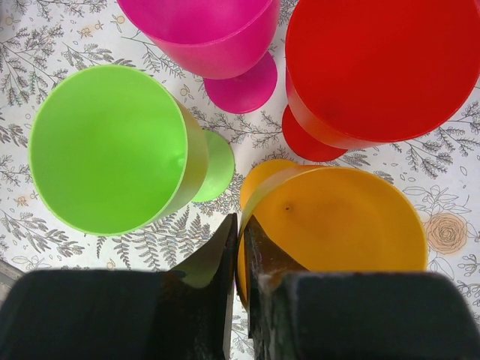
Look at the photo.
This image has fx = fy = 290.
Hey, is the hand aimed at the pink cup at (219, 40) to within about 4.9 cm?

No.

